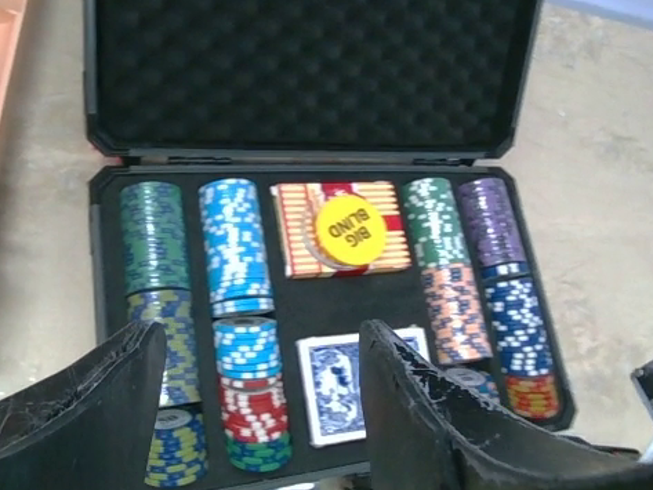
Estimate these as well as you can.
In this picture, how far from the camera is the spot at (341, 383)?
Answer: Its depth is about 37.7 cm.
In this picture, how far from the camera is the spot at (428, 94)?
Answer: Its depth is about 46.8 cm.
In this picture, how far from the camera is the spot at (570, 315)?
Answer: Its depth is about 54.3 cm.
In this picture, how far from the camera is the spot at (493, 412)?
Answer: Its depth is about 9.1 cm.
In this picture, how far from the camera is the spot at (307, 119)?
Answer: Its depth is about 43.3 cm.
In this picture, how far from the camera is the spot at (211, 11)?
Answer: Its depth is about 38.1 cm.
